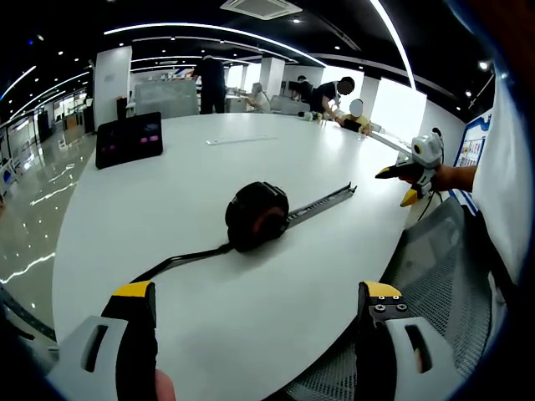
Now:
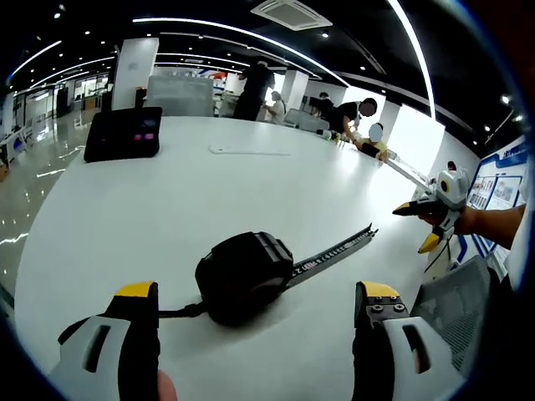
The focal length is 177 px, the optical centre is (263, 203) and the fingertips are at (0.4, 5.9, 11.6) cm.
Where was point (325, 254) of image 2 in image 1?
[313, 204]
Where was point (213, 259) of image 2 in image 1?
[237, 201]
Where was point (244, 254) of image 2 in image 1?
[255, 194]
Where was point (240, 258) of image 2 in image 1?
[254, 196]
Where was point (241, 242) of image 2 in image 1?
[252, 188]
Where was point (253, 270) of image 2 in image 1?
[262, 204]
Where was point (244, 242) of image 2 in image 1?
[254, 188]
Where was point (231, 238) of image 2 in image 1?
[246, 186]
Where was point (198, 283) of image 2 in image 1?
[227, 224]
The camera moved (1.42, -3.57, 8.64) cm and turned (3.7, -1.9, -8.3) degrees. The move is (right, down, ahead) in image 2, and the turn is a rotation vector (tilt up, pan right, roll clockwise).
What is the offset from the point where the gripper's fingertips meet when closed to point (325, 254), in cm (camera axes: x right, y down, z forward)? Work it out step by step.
In image 1: (313, 204)
Lens distortion: too large to triangulate
Estimated depth: about 24.9 cm
Right of the camera: about 9.5 cm
Down from the camera: about 7.8 cm
From the fingertips = (right, down, depth) - fingertips = (9.5, 7.8, 24.9) - (0.4, 5.9, 11.6) = (9.1, 1.9, 13.3) cm
If I closed now, would that point be between the fingertips? no
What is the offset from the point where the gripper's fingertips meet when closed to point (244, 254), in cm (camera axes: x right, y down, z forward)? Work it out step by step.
In image 1: (255, 194)
Lens distortion: small
With the camera's turn undone = (255, 194) rotated by (-3.7, 1.9, 8.3) degrees = (261, 205)
Shift in y = 205 - 254 = -49 px
Pixels from centre = 205 - 203 = 2 px
Depth = (focal length * move down - pixels from centre * move ahead) / shift = (177 * (-3.57) - 2 * 8.64) / (-49) = (-631.89 - 17.28) / (-49) = -649.17 / (-49) = 13.2 cm
Right of the camera: about -1.4 cm
Down from the camera: about 4.0 cm
From the fingertips = (right, down, depth) - fingertips = (-1.4, 4.0, 13.2) - (0.4, 5.9, 11.6) = (-1.8, -1.9, 1.6) cm
If I closed now, would that point be between the fingertips? no
